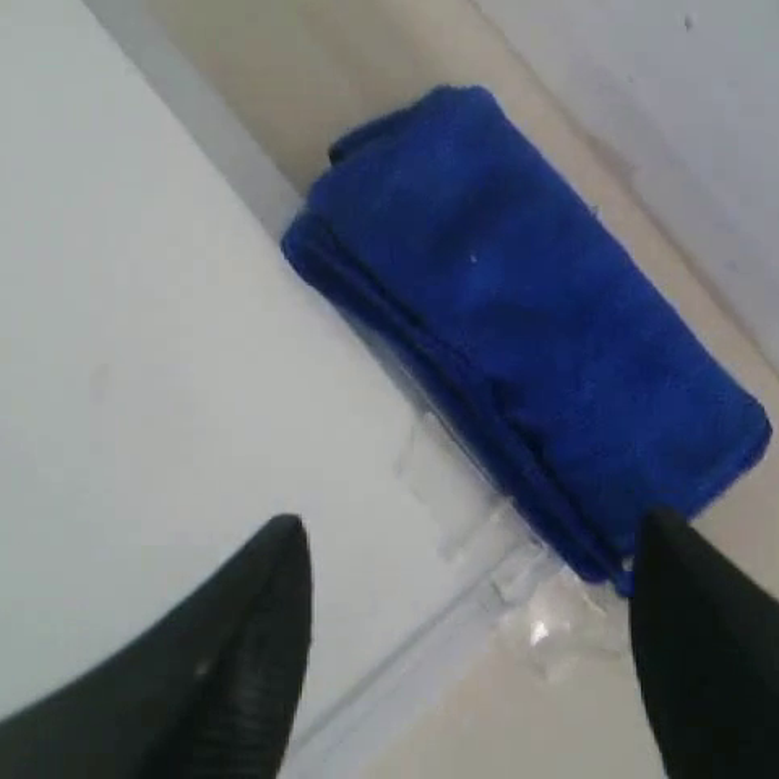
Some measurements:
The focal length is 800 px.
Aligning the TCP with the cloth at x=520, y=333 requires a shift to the right.
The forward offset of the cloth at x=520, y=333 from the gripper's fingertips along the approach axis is 10.2 cm.
